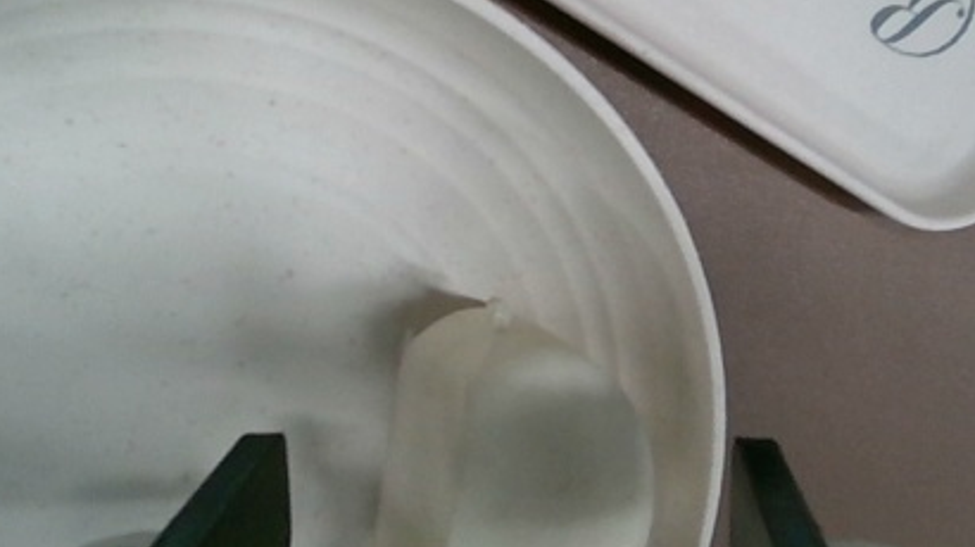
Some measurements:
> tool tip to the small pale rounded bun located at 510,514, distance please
0.7 in
